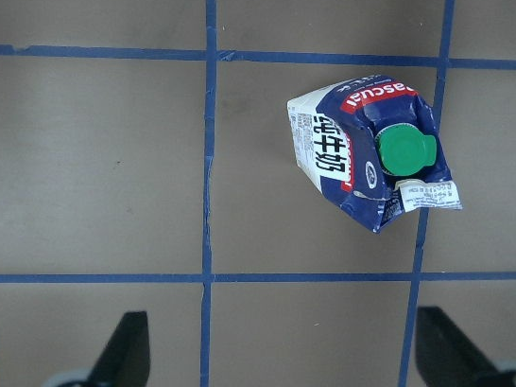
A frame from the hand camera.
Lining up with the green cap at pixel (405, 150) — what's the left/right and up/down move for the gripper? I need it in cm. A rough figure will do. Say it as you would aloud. Eight centimetres to the right / five centimetres up.
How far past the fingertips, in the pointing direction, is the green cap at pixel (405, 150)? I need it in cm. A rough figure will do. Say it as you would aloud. Eleven centimetres.
